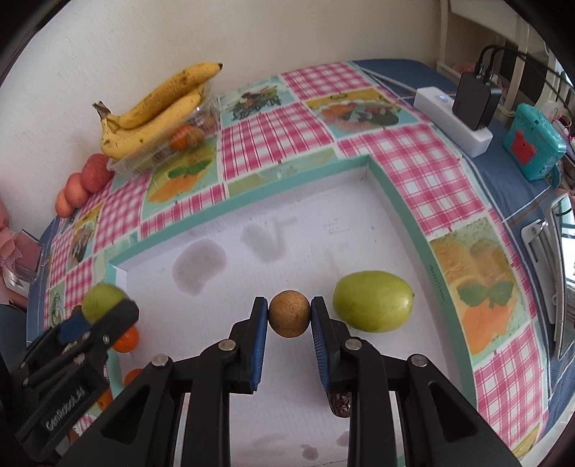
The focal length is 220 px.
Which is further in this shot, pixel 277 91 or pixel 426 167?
pixel 277 91

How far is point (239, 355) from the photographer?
7.3 cm

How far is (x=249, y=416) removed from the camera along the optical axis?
128mm

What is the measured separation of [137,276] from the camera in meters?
0.200

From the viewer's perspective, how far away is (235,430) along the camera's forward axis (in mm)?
124

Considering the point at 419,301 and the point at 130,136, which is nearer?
the point at 419,301

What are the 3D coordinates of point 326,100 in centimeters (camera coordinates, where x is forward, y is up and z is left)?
(25.2, 20.1, -5.4)

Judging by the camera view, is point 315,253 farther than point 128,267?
No

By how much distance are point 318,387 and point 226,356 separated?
0.310 feet

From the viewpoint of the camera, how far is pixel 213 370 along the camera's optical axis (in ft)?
0.200

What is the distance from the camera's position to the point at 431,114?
0.196m

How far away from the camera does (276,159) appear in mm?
210

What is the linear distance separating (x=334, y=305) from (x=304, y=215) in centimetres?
8.2

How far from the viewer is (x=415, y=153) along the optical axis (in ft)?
0.591

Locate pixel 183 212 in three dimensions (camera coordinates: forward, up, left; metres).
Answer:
(0.213, 0.037, 0.108)

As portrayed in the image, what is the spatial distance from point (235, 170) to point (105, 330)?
189 mm

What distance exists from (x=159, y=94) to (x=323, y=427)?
401mm

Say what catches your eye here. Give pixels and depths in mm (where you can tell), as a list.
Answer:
- tray (252, 201): 179 mm
- small round brown fruit (289, 318): 105 mm
- white power strip (453, 120): 170 mm
- green fruit (372, 301): 113 mm
- teal box (534, 144)
